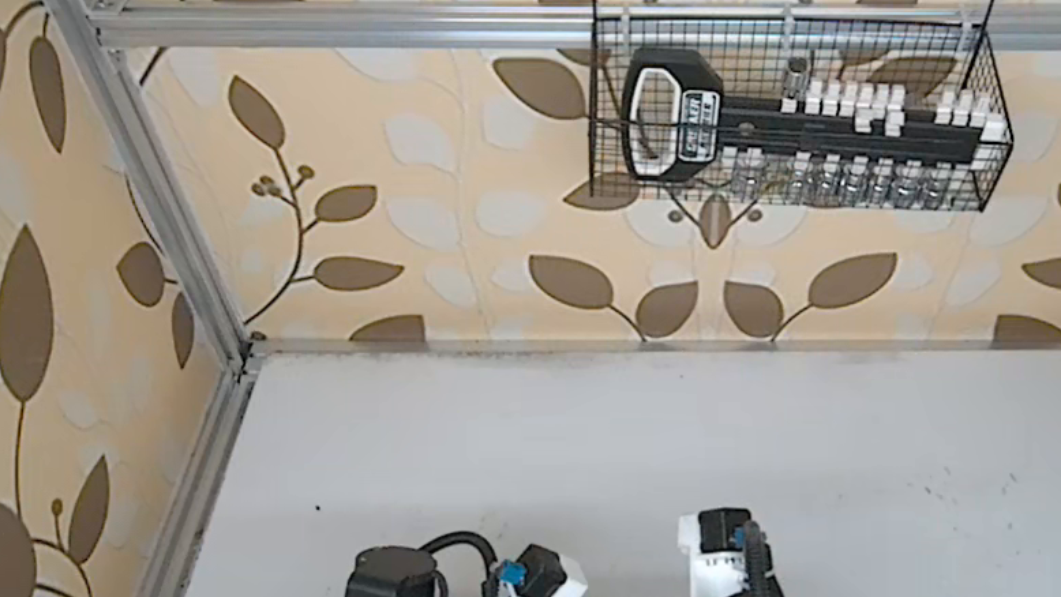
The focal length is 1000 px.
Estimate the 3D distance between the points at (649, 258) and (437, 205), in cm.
24.5
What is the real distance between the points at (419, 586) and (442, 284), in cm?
58.9
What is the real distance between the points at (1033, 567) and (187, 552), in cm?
88.9
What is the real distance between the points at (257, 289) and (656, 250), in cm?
48.6
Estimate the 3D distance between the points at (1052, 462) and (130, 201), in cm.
103.8
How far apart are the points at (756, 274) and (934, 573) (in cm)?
40.4
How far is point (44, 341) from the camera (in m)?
0.921
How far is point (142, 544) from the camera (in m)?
1.089
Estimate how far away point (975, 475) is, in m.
1.103
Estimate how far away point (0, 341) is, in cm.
84.0
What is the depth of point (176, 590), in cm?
104.6
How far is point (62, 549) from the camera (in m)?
0.937
